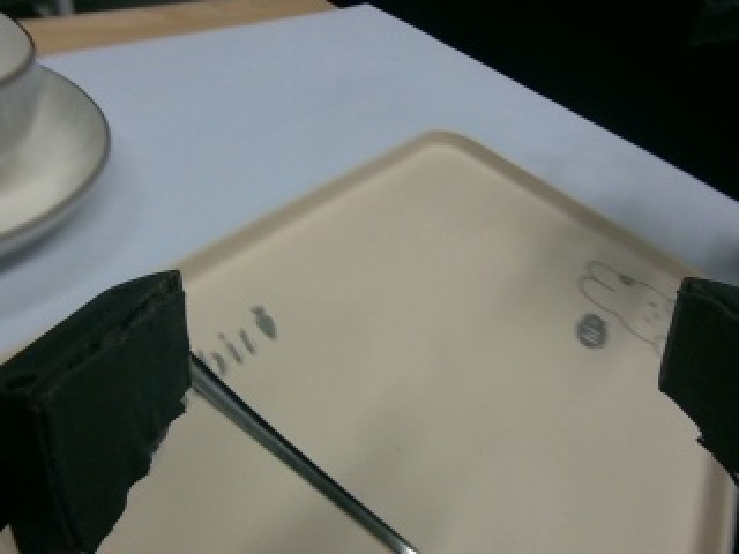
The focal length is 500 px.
- distance from camera to the spot at [421, 388]?
- 0.238 meters
- What's the 3D distance the spot at [197, 363] to the spot at [479, 469]?
- 0.130 meters
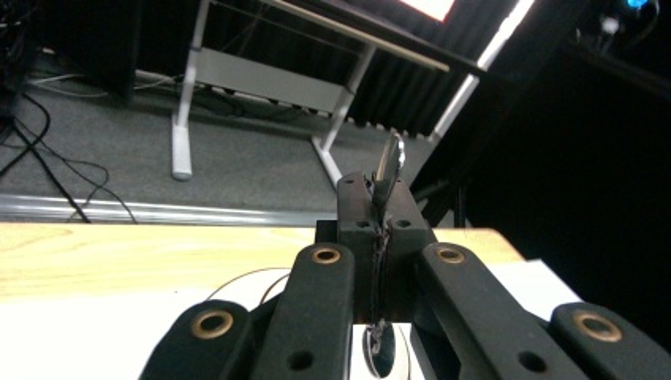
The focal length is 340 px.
- distance from camera to the spot at [358, 81]?
- 1.663 meters
- What's the 3D distance the spot at [136, 116] to the spot at [391, 49]?
- 1.139 meters
